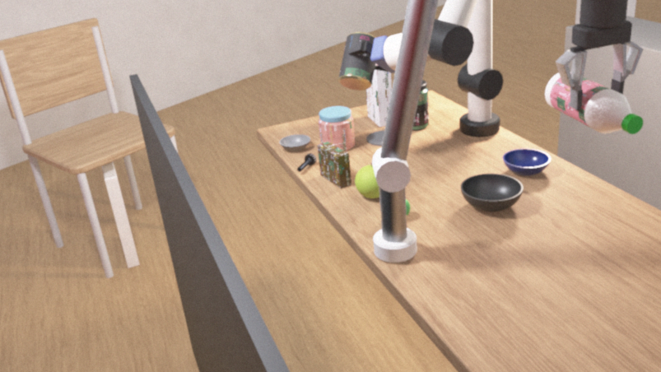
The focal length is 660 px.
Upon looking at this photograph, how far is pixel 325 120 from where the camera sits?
1600 millimetres

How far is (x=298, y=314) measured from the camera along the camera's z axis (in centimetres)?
217.0

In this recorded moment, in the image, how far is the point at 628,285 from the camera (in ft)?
3.459

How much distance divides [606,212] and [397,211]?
0.433 meters

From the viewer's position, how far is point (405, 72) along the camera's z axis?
1.032 meters

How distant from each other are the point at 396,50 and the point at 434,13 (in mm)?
325

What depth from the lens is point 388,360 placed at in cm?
193.5

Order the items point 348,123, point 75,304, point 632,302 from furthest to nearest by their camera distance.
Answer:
point 75,304 > point 348,123 > point 632,302

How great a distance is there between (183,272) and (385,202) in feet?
1.917

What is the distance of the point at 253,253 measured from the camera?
254.0 cm

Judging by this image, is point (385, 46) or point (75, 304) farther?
point (75, 304)

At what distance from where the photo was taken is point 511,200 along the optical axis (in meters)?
1.262

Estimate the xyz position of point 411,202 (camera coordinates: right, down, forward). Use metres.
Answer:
(0.170, 0.035, 1.367)

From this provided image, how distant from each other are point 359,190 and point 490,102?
0.470 meters

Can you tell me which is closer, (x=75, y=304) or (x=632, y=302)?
(x=632, y=302)

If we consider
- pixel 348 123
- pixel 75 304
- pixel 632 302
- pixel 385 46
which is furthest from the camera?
pixel 75 304

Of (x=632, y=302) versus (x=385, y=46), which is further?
(x=385, y=46)

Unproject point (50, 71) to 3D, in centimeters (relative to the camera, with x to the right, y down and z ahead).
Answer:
(-106.6, -43.8, 251.6)

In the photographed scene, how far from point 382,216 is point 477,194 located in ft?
0.957

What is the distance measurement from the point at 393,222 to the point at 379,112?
646mm

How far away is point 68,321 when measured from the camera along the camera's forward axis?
2.254m

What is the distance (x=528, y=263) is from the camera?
1.133 m

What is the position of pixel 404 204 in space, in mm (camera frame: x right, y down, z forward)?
(130, 32, 1147)
